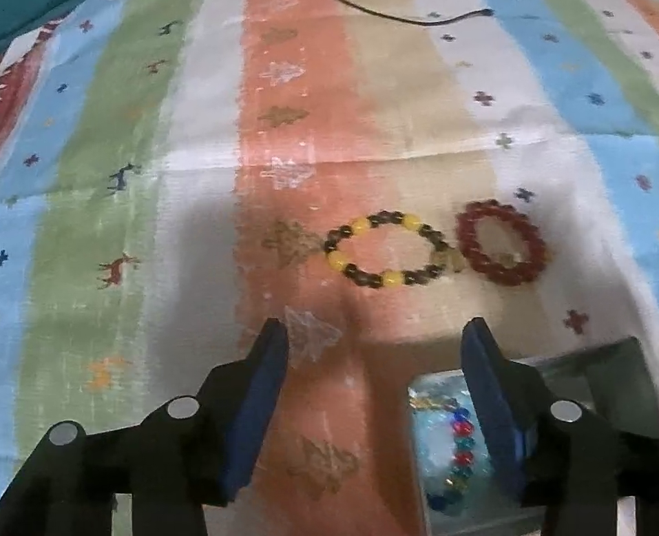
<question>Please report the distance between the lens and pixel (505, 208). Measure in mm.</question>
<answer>310</answer>
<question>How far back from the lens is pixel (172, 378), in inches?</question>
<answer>9.8</answer>
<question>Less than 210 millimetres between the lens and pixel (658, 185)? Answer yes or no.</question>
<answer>no</answer>
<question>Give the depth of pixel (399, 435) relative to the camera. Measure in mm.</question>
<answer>236</answer>
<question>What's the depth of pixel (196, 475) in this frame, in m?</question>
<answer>0.067</answer>
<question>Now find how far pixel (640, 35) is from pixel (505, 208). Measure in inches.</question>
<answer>19.0</answer>
